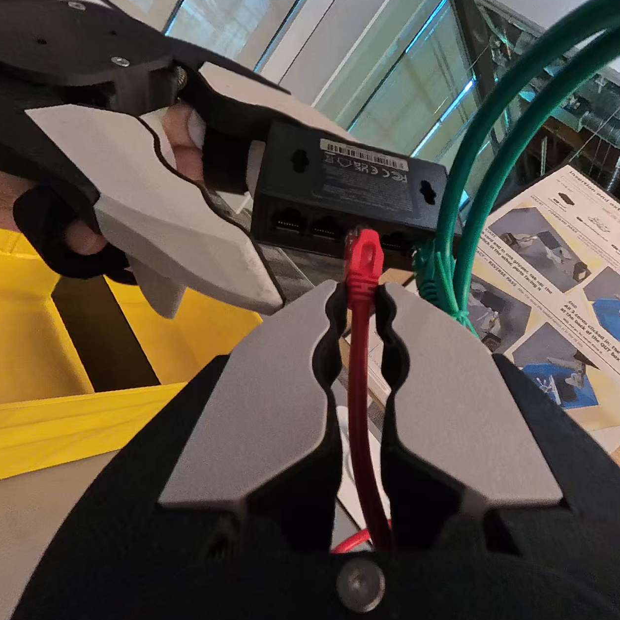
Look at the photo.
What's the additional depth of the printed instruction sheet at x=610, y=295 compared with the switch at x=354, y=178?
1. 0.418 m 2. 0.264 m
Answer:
2
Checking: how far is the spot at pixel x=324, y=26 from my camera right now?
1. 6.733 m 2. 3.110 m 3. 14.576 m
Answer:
2
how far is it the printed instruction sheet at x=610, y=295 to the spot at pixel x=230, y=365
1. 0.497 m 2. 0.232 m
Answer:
1
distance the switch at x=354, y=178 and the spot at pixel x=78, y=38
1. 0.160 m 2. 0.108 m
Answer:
2
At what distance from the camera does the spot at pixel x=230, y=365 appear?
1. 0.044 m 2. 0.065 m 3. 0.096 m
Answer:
3
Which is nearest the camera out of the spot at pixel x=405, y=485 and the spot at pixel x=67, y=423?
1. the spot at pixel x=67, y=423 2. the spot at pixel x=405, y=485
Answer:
2
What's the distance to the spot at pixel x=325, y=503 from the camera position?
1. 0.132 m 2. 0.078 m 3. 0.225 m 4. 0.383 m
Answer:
2
